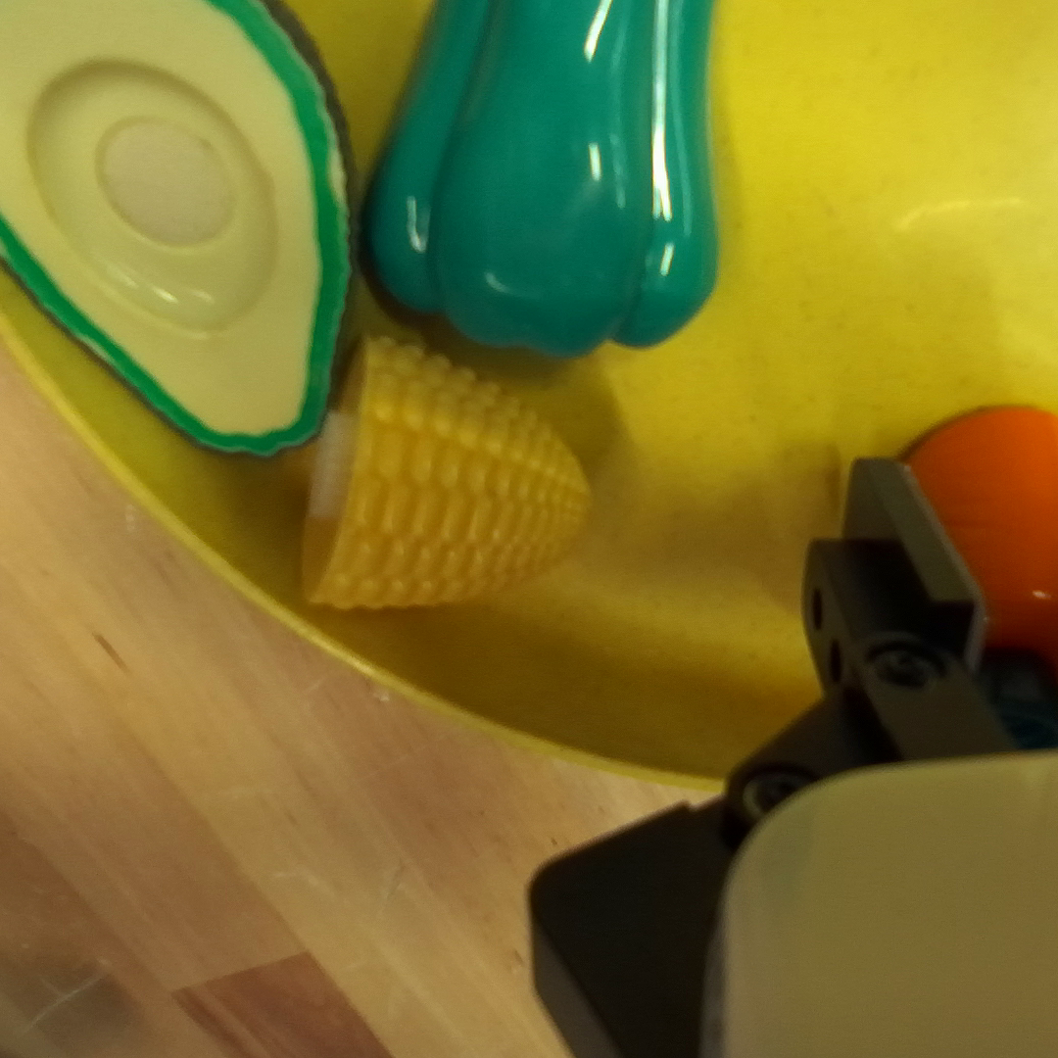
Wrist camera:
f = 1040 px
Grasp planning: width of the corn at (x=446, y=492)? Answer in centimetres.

To grasp the corn at (x=446, y=492), the gripper must open about 4.0 cm.

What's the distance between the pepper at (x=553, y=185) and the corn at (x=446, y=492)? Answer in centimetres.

The distance separating the pepper at (x=553, y=185) and the corn at (x=446, y=492) is roughly 4.0 cm.

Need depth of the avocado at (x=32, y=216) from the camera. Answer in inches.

Looking through the camera, the avocado at (x=32, y=216) is about 4.9 in away.

